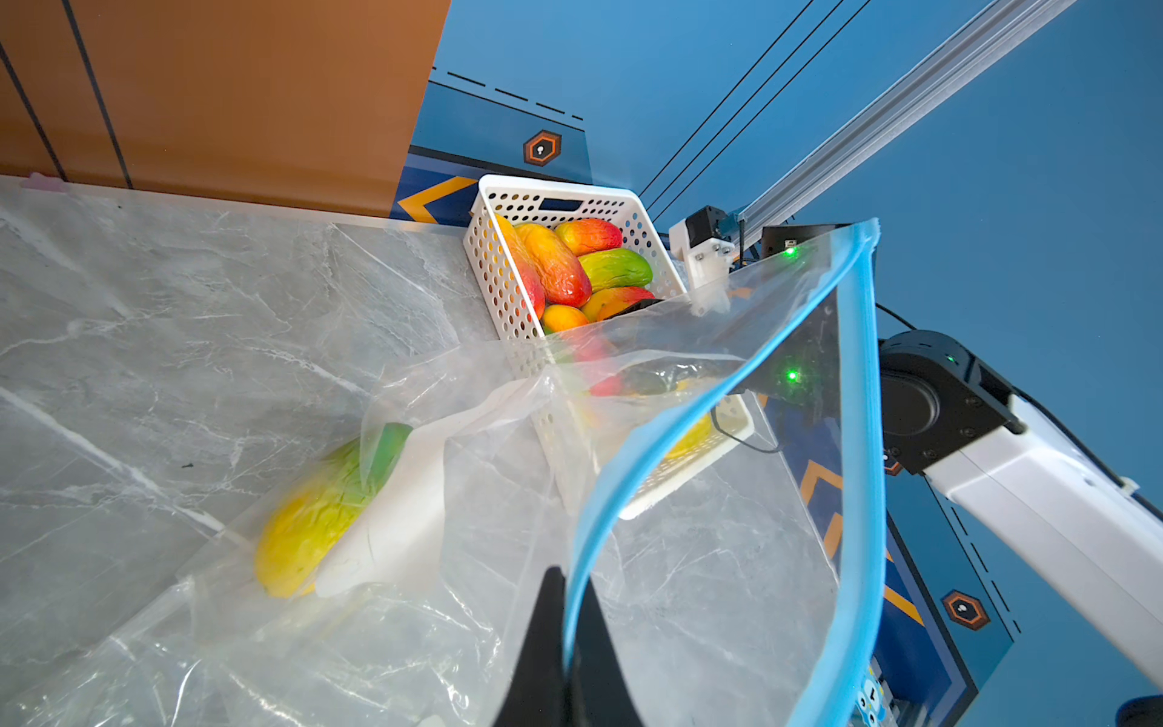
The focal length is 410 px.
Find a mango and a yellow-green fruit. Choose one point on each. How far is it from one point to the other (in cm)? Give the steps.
Mango: pixel (567, 286), depth ≈ 47.2 cm
Yellow-green fruit: pixel (615, 268), depth ≈ 52.2 cm
Difference in the image plane ≈ 6.8 cm
Depth difference = 52.2 − 47.2 = 5.0 cm
Straight-line distance = √(difference in the image plane² + depth difference²) = √(6.8² + 5.0²) = 8.4 cm
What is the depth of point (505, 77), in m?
0.36
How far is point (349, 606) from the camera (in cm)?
28.9
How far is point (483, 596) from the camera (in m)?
0.34
